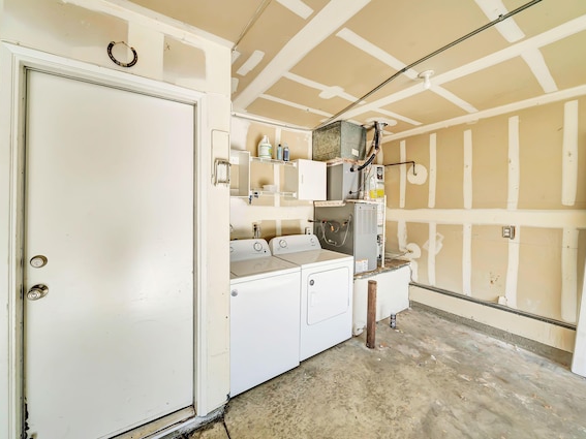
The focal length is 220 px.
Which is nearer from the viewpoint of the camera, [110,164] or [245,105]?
[110,164]

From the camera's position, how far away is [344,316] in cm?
237

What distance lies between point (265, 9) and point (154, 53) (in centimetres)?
70

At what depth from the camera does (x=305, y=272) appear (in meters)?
2.04

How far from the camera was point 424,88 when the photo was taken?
1.95 metres

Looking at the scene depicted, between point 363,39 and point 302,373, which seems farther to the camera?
point 302,373

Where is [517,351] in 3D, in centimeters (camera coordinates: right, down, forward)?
(238, 140, 225)

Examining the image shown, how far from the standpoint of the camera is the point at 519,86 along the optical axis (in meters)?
1.98

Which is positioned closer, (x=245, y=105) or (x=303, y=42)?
(x=303, y=42)

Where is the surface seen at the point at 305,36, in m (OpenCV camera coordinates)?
(0.09, -1.23, 1.46)

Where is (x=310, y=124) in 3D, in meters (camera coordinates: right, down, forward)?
(0.25, -1.31, 3.00)

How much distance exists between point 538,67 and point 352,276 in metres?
2.39

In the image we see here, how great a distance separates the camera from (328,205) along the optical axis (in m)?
2.95

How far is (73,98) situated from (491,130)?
3.81 meters

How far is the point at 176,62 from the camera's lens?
1.37 metres

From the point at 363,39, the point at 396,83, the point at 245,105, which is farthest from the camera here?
the point at 245,105

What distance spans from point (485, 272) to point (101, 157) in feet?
12.6

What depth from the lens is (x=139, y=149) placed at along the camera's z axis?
1.36 metres

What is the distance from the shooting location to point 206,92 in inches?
57.6

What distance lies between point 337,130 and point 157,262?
101 inches

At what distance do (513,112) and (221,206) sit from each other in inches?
128

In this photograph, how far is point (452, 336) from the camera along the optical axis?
2533 millimetres

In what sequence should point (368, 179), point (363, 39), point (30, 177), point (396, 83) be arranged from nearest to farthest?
point (30, 177)
point (363, 39)
point (396, 83)
point (368, 179)
